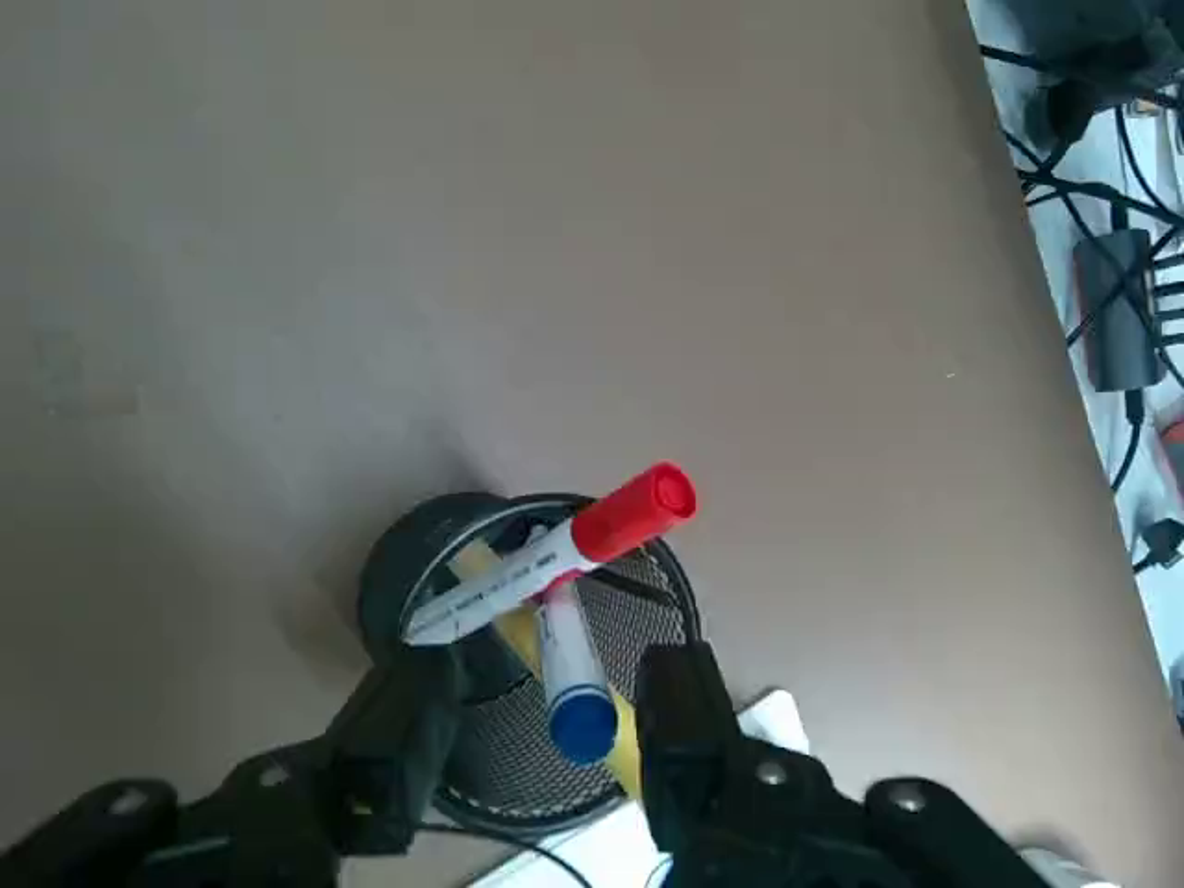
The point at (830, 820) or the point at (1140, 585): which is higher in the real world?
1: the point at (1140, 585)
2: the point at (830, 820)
2
